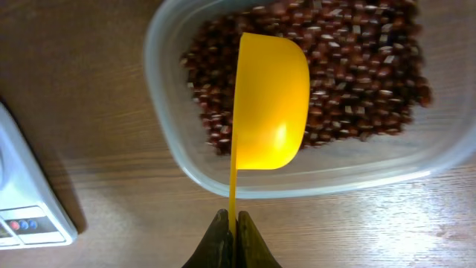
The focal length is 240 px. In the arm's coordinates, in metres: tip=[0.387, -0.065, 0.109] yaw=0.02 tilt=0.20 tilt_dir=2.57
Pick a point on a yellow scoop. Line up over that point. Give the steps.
Yellow scoop: pixel (271, 89)
Going straight down, the gripper lands at: (260, 132)
Offset right in the image: about 0.011 m
Offset up in the image: about 0.048 m
Image right, in the arm's axes = (cos(yaw), sin(yaw)) = (cos(0.02), sin(0.02)) = (1.000, 0.020)
Image up, in the arm's axes = (-sin(yaw), cos(yaw)) = (-0.020, 1.000)
Move = offset right * image right + offset up * image up = 0.011 * (1.000, 0.020) + 0.048 * (-0.020, 1.000) = (0.010, 0.048) m
New position = tip + move = (0.387, -0.065) + (0.010, 0.048) = (0.397, -0.017) m
Length of the move = sqrt(0.010^2 + 0.048^2) = 0.049 m
Lined up before the move (within 0.02 m)? 0.049 >= 0.02, so no
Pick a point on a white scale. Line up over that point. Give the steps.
White scale: pixel (37, 226)
Going straight down, the gripper lands at: (260, 132)
Offset right in the image: about -0.249 m
Offset up in the image: about -0.125 m
Image right, in the arm's axes = (cos(yaw), sin(yaw)) = (cos(0.02), sin(0.02)) = (1.000, 0.020)
Image up, in the arm's axes = (-sin(yaw), cos(yaw)) = (-0.020, 1.000)
Move = offset right * image right + offset up * image up = -0.249 * (1.000, 0.020) + (-0.125) * (-0.020, 1.000) = (-0.246, -0.130) m
New position = tip + move = (0.387, -0.065) + (-0.246, -0.130) = (0.141, -0.195) m
Length of the move = sqrt((-0.246)^2 + (-0.130)^2) = 0.278 m
Lined up before the move (within 0.02 m)? 0.278 >= 0.02, so no
